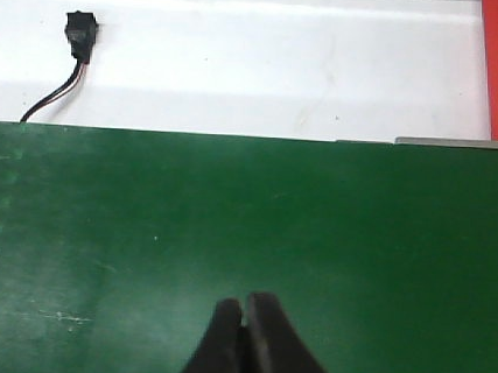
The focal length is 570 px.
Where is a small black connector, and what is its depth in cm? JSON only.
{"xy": [83, 25], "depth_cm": 43.4}
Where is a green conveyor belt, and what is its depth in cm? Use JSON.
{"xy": [54, 258], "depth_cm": 30.2}
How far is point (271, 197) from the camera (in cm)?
31.0
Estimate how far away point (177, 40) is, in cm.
44.2
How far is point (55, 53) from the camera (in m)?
0.44
